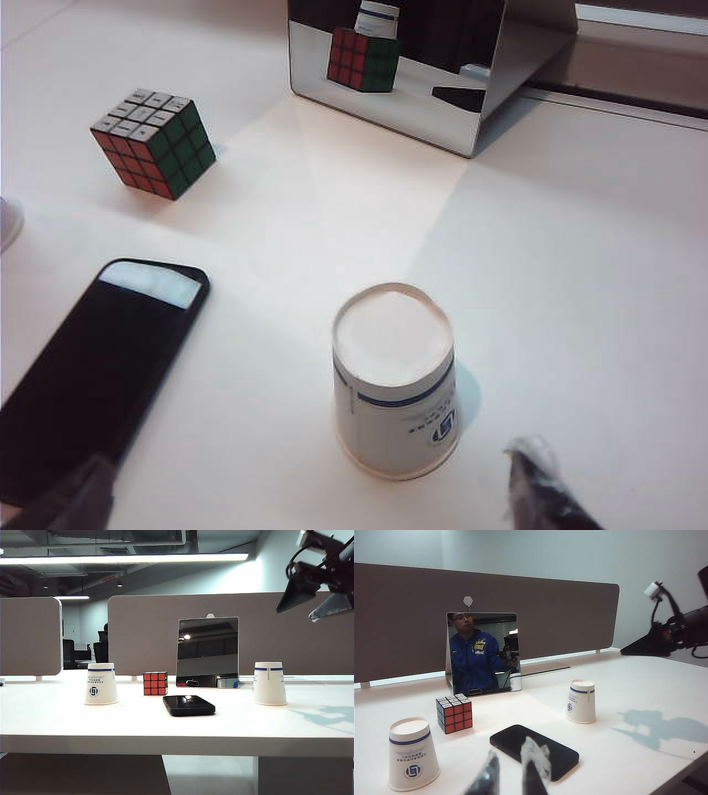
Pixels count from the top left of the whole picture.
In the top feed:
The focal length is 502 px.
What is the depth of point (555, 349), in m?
0.297
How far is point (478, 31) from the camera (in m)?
0.356
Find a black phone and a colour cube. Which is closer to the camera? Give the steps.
Black phone: at (93, 370), depth ~ 30.3 cm
Colour cube: at (155, 140), depth ~ 36.8 cm
Comparison: 30.3 < 36.8
Closer to the camera: black phone
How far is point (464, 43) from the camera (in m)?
0.366
